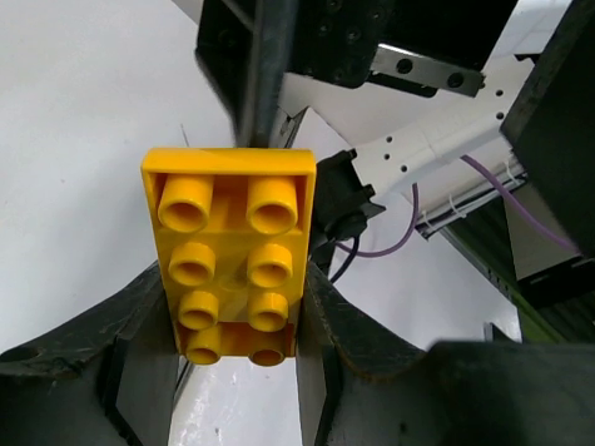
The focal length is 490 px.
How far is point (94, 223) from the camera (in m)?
0.474
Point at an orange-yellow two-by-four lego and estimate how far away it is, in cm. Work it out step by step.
Pixel: (228, 208)
Edge pixels: (159, 257), (306, 257)
Size in the image = 306 - 159 = 147 px
Physical size ≈ 3.1 cm
Depth = focal length × physical size / size in the image = 490 × 3.1 / 147 = 10.3 cm
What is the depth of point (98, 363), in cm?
7.0
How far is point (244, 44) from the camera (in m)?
0.156
